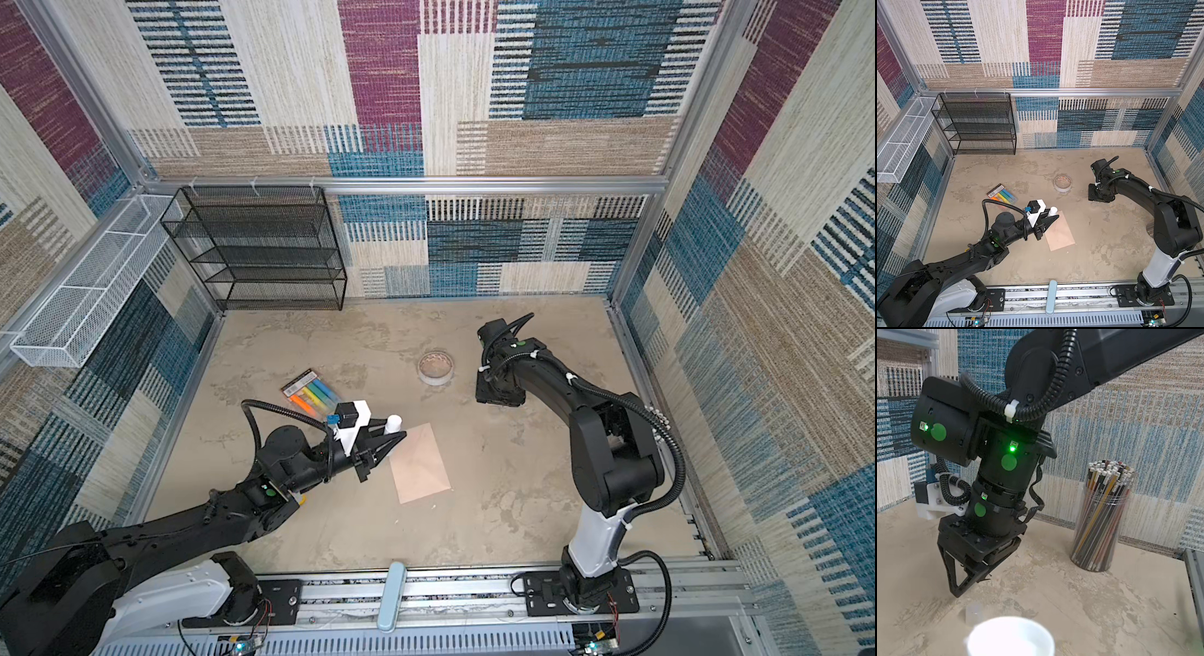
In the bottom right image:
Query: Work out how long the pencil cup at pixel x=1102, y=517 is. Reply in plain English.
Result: Physically, the pencil cup at pixel x=1102, y=517 is about 19.8cm in length.
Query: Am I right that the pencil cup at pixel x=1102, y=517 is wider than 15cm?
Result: no
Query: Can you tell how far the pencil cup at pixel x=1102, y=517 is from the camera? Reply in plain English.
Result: The estimated depth of the pencil cup at pixel x=1102, y=517 from the camera is 47.9cm.
